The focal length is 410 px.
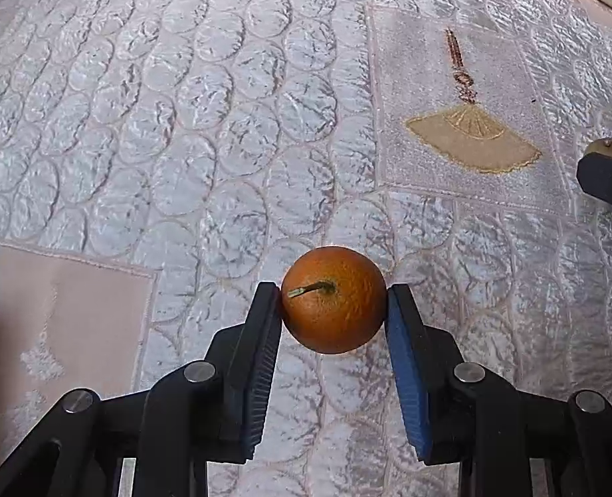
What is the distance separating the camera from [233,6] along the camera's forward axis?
224 mm

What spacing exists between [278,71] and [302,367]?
15.0 centimetres

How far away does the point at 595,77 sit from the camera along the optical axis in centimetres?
21.5

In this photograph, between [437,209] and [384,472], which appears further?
[437,209]

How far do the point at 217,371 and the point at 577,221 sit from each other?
0.189m

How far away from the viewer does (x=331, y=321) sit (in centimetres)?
11.0

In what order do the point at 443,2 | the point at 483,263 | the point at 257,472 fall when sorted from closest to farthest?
the point at 257,472 → the point at 483,263 → the point at 443,2

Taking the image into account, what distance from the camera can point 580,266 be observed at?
0.559 feet

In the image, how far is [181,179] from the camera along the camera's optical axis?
181mm

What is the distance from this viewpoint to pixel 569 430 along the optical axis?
6.3cm

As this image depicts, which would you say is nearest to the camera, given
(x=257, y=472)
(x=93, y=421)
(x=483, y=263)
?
(x=93, y=421)

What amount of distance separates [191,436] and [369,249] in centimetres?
12.0

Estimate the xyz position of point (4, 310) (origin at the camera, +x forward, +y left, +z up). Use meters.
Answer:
(0.157, 0.145, -0.034)

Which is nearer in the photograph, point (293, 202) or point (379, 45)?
point (293, 202)

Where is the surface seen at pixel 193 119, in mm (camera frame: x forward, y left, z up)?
(194, 57, 64)

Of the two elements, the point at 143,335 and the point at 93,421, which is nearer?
the point at 93,421

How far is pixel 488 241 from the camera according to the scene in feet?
0.574

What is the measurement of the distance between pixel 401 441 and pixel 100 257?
0.148m

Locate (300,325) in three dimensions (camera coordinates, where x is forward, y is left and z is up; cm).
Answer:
(11.3, 0.2, -2.2)

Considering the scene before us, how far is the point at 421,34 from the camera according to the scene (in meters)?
0.220

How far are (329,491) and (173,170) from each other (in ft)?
0.507

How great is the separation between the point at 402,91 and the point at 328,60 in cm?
4.5

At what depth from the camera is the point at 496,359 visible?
156 mm
